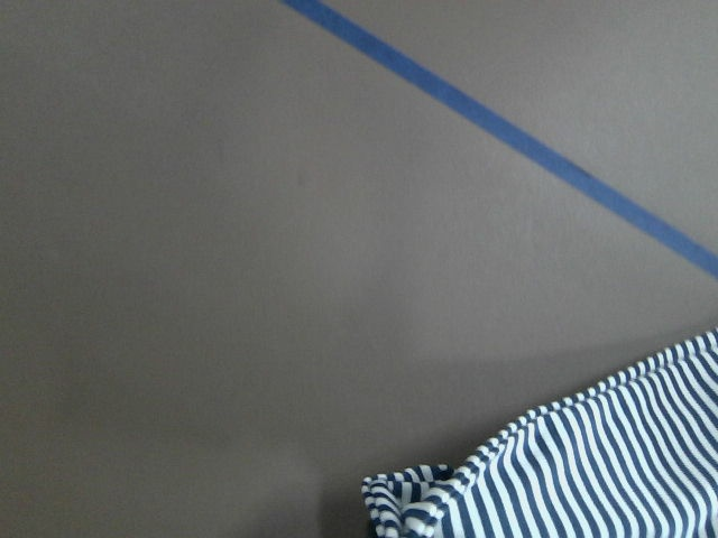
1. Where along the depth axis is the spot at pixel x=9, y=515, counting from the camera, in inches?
6.7 inches
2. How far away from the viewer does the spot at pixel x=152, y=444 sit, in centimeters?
18.4 centimeters
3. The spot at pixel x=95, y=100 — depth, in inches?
7.9 inches
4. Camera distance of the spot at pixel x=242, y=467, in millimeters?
189 millimeters
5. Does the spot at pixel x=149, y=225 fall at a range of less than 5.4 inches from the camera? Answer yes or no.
no
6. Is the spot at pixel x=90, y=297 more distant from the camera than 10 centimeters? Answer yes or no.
yes
